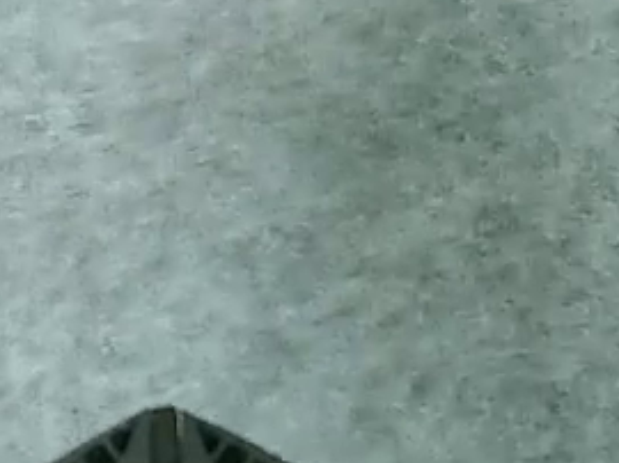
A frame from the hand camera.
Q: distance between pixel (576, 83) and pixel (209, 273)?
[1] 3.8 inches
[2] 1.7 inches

[1]

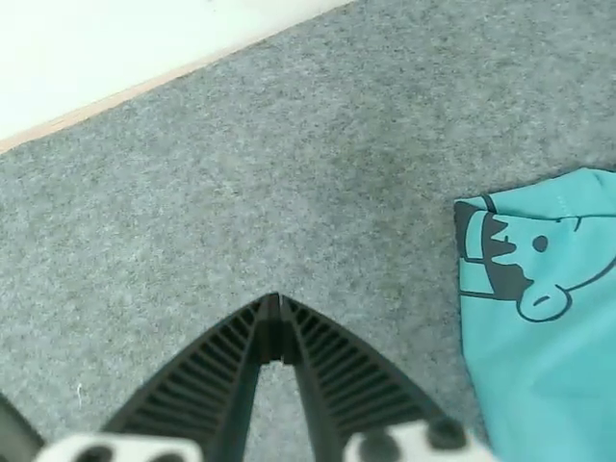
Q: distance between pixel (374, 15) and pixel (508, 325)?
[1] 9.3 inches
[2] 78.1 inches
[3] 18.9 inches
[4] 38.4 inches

[1]

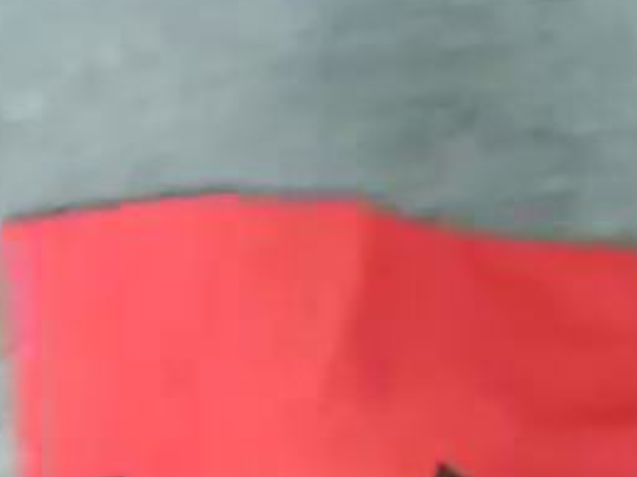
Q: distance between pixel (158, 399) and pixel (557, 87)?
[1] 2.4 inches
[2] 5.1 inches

[2]

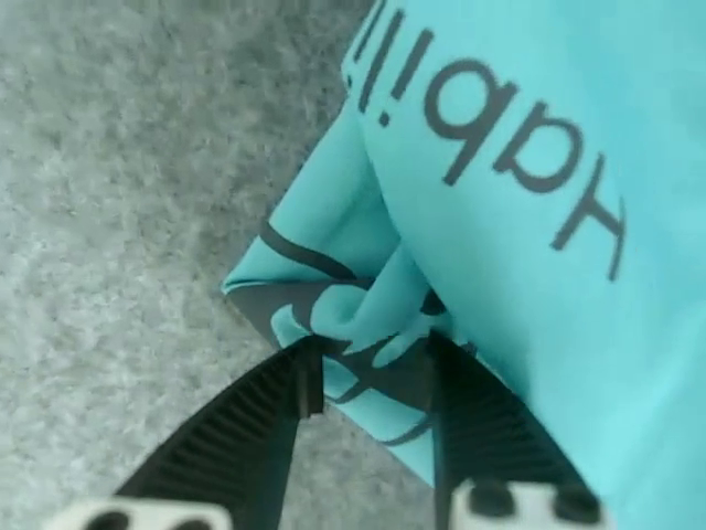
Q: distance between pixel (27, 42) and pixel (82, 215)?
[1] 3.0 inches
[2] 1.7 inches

[2]

